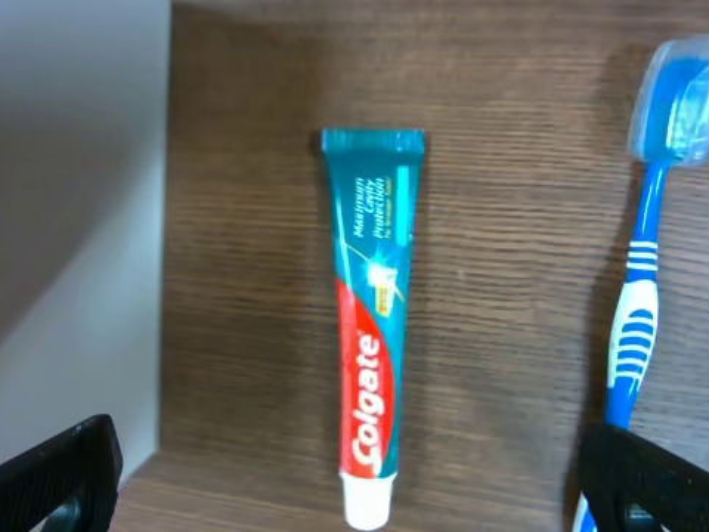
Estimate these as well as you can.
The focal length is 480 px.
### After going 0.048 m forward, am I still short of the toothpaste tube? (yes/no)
yes

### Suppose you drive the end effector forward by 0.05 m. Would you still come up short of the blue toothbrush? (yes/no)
yes

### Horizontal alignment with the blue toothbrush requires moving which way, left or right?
Looks like right.

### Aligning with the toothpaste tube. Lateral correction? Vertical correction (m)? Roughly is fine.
Approximately 0.00 m to the right and 0.04 m up.

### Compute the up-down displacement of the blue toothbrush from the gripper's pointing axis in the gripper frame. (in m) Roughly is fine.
Go 0.06 m up.

